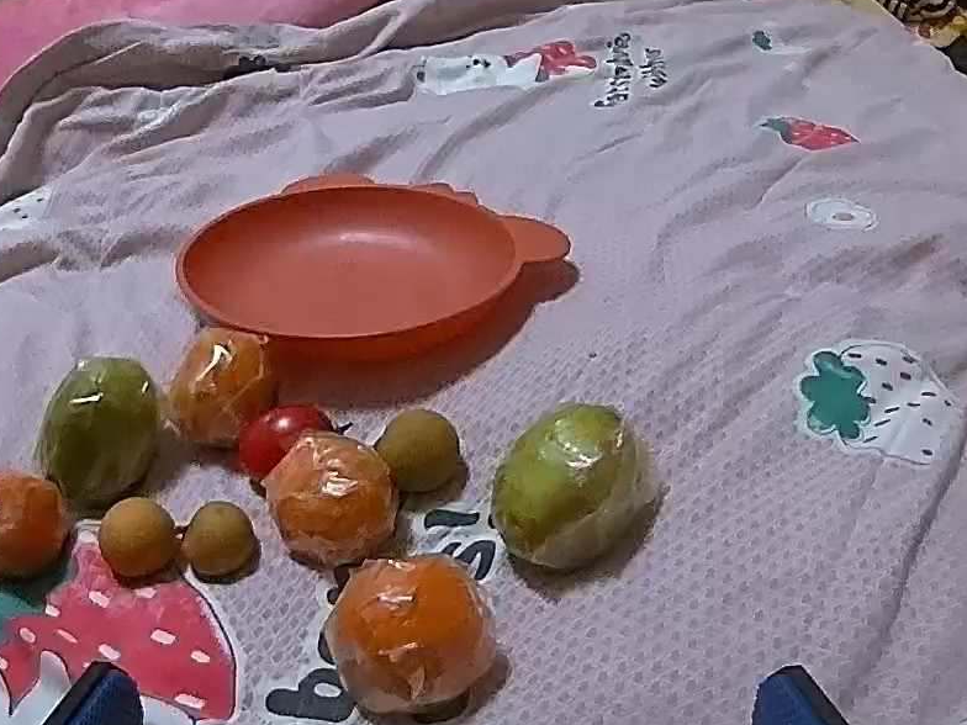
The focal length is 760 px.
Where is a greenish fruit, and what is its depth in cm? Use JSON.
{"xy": [102, 416], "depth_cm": 24.0}
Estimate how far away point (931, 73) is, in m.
0.550
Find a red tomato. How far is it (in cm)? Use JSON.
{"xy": [268, 438], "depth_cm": 24.6}
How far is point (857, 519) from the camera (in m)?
0.197
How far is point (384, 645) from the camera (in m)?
0.172
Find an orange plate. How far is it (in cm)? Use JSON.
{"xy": [343, 265], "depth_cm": 33.7}
